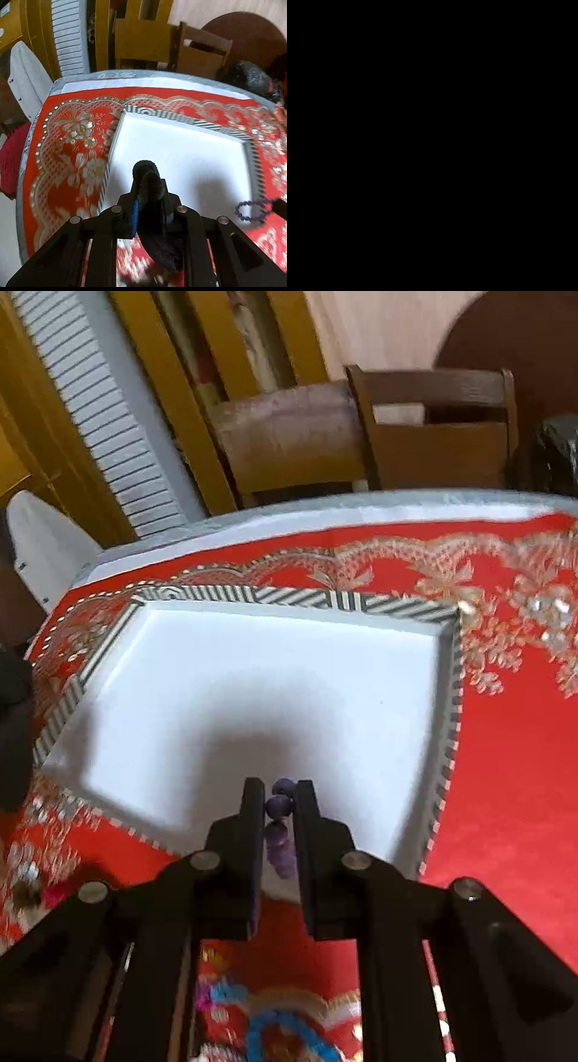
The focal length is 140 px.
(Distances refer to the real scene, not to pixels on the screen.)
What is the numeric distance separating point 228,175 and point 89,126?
310mm

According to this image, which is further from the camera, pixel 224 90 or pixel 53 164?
pixel 224 90

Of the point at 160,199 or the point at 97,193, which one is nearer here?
the point at 160,199

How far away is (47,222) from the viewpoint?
0.527ft

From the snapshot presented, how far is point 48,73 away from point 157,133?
2.927 ft

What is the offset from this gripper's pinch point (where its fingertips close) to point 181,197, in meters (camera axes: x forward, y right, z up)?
(0.083, 0.059, -0.053)

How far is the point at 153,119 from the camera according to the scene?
0.279 meters

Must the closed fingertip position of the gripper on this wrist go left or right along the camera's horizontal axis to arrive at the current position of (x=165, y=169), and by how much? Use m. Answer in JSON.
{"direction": "right", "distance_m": 0.032}

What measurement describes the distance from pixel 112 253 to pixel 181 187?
19.7 centimetres

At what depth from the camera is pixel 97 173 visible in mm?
221

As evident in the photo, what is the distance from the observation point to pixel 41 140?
0.770ft

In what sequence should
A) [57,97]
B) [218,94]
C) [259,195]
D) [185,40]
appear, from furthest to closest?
[185,40] → [218,94] → [57,97] → [259,195]

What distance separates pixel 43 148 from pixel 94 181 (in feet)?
0.458

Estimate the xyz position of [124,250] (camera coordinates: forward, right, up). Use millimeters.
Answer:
(161, -31, -163)

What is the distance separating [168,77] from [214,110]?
180 millimetres

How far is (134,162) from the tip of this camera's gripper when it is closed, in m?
0.109

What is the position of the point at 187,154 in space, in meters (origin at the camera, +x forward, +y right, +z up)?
(0.256, 0.086, -0.021)

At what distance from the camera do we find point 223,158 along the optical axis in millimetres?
261

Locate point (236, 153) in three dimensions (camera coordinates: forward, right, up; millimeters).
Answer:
(274, 227, -22)

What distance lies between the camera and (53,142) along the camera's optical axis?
0.780ft

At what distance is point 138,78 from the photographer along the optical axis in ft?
1.215

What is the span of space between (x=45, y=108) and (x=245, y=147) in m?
0.528

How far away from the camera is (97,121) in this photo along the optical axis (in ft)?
0.905

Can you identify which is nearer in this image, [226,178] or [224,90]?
[226,178]

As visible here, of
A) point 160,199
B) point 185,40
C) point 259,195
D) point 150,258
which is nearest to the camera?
point 160,199

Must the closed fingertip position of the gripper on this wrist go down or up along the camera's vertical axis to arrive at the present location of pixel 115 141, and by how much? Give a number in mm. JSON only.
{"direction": "up", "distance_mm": 43}

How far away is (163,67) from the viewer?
0.806m
